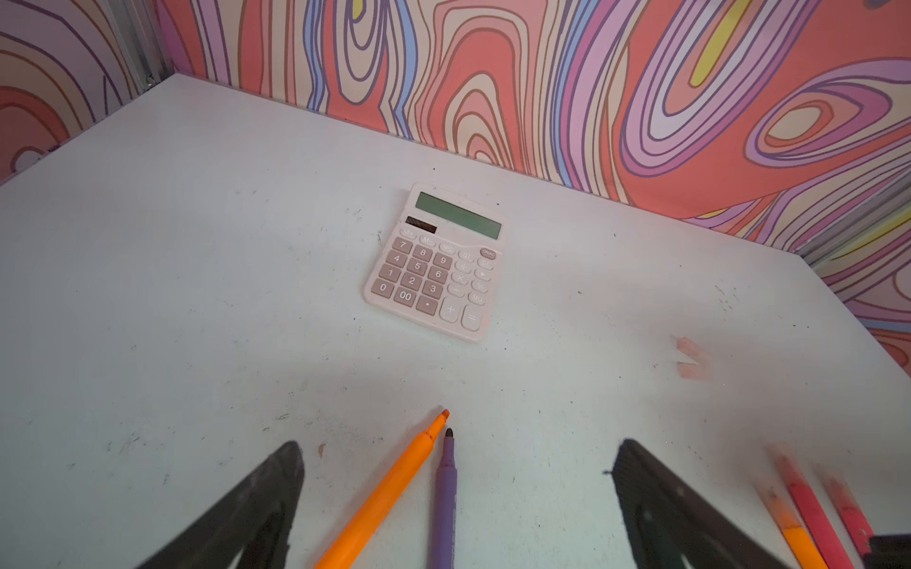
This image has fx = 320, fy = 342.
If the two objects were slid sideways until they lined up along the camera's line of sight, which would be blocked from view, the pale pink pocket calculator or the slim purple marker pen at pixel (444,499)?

The pale pink pocket calculator.

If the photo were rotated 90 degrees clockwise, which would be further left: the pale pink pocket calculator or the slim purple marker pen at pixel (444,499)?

The slim purple marker pen.

